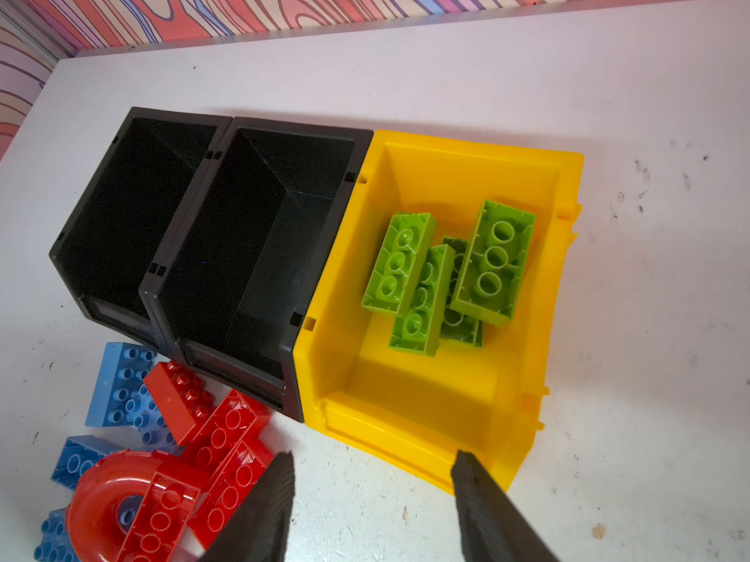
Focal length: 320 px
> Move the jaws to point at the yellow bin located at 569,199: how far each way? No need to be exact.
10 cm to the right, 5 cm up
> Would moving the gripper 6 cm in its pointing direction leave it still before the yellow bin located at 569,199?
yes
